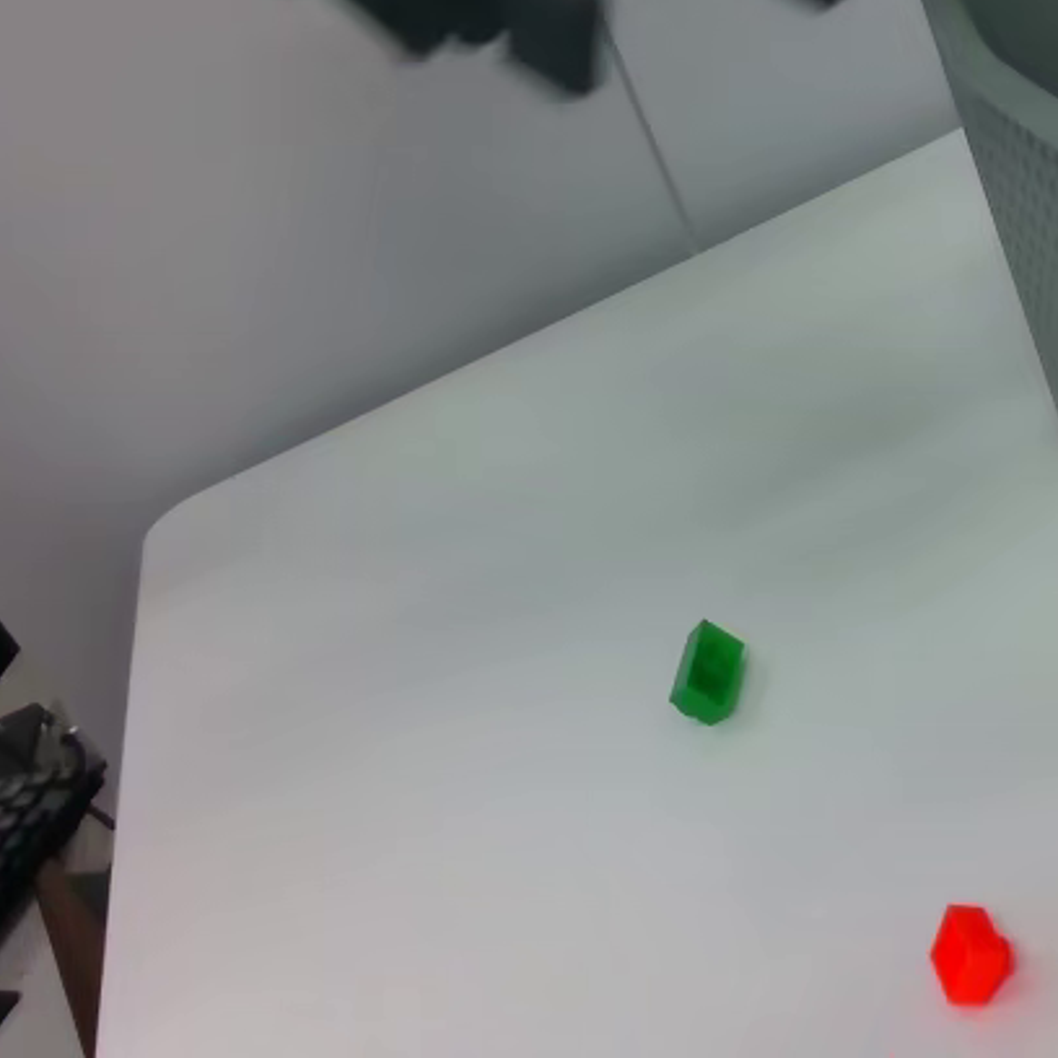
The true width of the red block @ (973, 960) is 1.7 cm.
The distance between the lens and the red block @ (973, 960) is 35.9 cm.
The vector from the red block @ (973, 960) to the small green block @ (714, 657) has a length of 16.1 cm.
